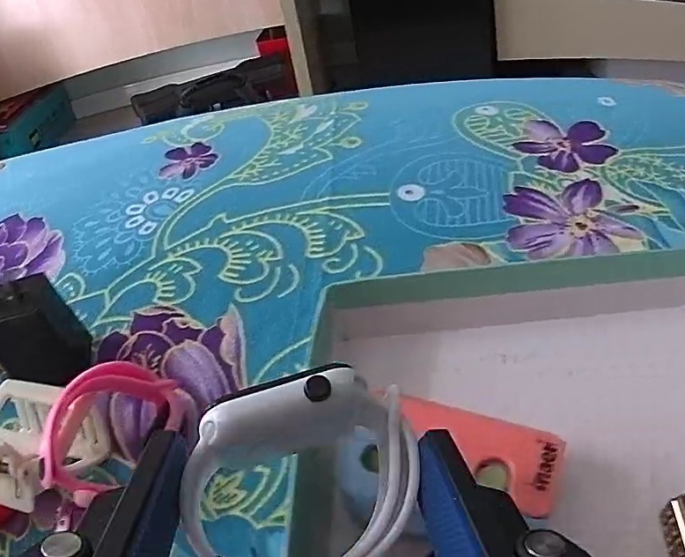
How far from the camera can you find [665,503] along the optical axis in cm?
14.8

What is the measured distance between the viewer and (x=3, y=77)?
4.453ft

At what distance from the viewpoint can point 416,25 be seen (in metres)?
1.149

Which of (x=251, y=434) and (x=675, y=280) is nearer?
(x=251, y=434)

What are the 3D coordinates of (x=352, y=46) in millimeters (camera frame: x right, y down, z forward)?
(36, -618, 1346)

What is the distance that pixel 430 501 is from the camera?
0.104 metres

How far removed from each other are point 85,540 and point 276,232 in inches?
8.98

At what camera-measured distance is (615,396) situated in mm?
184

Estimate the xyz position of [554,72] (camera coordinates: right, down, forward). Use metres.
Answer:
(0.587, -0.563, 1.326)

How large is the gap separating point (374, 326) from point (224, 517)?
97 millimetres

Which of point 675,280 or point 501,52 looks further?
point 501,52

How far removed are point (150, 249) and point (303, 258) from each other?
0.092 m

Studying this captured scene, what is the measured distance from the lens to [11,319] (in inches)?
7.94

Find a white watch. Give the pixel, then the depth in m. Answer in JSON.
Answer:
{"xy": [290, 426], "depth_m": 0.112}

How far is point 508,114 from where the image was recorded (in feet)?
1.115

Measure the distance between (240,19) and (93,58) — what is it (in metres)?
0.454

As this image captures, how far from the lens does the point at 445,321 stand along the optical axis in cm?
21.9

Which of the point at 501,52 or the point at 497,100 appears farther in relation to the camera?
the point at 501,52
